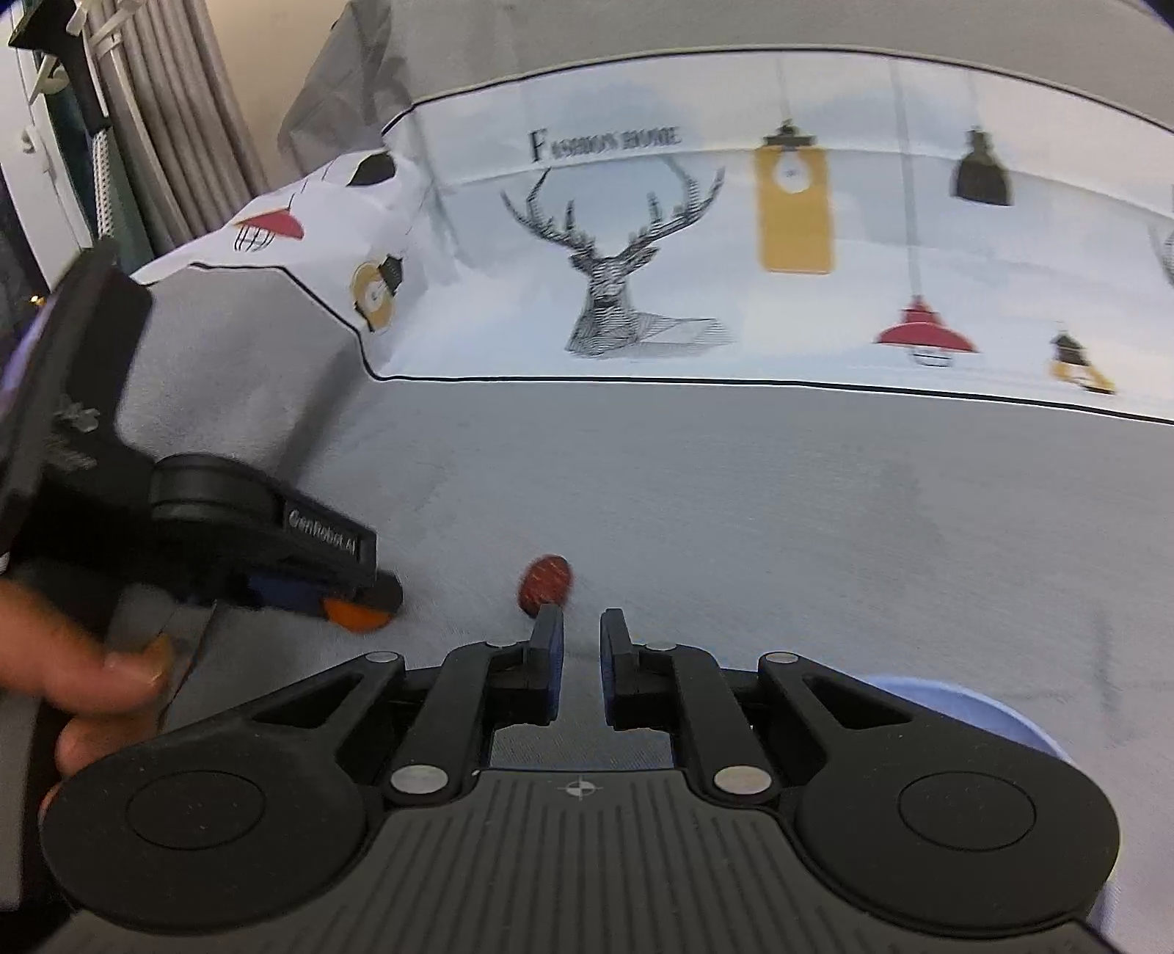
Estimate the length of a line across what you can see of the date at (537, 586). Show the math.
Real size ≈ 2.8 cm
Opposite edges: (517, 594), (572, 574)
Size in the image = √((572 - 517)² + (594 - 574)²) = 59 px
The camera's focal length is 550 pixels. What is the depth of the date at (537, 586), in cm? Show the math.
Distance from the camera = focal length × real size / size in the image = 550 × 2.8 / 59 = 26.1 cm
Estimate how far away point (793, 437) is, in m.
0.304
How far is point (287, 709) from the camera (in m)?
0.071
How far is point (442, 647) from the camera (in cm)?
25.0
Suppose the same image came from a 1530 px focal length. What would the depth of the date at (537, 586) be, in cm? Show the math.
Distance from the camera = focal length × real size / size in the image = 1530 × 2.8 / 59 = 72.6 cm
